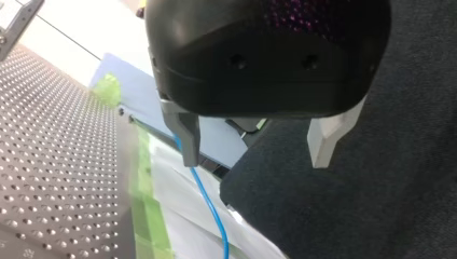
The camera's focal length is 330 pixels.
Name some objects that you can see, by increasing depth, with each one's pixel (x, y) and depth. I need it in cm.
- perforated metal panel: [64, 181]; 35.5 cm
- green tape: [152, 239]; 37.9 cm
- white plastic sheet: [193, 233]; 48.2 cm
- green tape: [108, 89]; 85.6 cm

